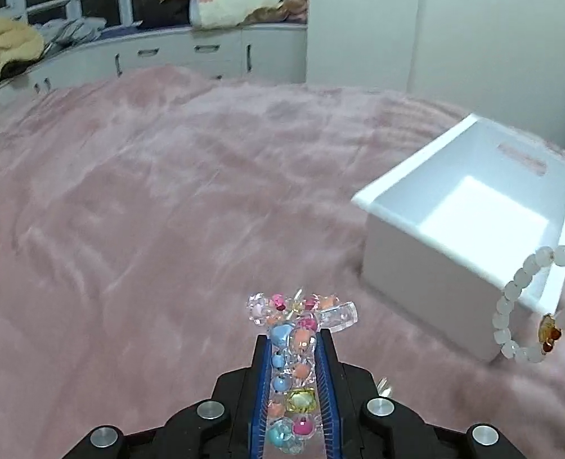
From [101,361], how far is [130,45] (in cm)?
187.3

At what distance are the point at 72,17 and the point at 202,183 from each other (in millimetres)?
2785

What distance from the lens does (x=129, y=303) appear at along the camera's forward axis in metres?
0.298

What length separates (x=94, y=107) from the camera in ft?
1.854

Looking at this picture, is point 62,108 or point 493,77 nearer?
point 62,108

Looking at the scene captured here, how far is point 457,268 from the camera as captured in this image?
229mm

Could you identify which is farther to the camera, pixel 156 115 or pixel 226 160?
pixel 156 115

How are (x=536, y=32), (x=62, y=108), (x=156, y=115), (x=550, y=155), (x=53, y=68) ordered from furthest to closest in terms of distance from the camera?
(x=53, y=68), (x=536, y=32), (x=62, y=108), (x=156, y=115), (x=550, y=155)

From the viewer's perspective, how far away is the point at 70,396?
0.224m

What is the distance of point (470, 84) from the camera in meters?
1.136

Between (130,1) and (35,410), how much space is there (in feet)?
8.724

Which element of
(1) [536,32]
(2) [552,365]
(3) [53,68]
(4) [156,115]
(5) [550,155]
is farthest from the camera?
(3) [53,68]

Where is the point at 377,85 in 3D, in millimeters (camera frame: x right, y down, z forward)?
(349, -539, 1170)

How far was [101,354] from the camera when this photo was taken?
0.256 m

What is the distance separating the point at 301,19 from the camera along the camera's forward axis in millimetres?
1396

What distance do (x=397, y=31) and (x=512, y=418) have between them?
1196mm

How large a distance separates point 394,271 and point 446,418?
0.437ft

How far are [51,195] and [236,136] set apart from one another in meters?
0.300

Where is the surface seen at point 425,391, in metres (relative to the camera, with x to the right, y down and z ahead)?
(0.116, 0.128, 0.239)

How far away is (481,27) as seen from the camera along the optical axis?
97.1 centimetres

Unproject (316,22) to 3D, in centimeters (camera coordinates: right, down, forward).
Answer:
(11.7, -73.9, 106.7)

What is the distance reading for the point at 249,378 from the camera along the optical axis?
0.092m

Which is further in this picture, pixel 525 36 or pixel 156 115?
pixel 525 36
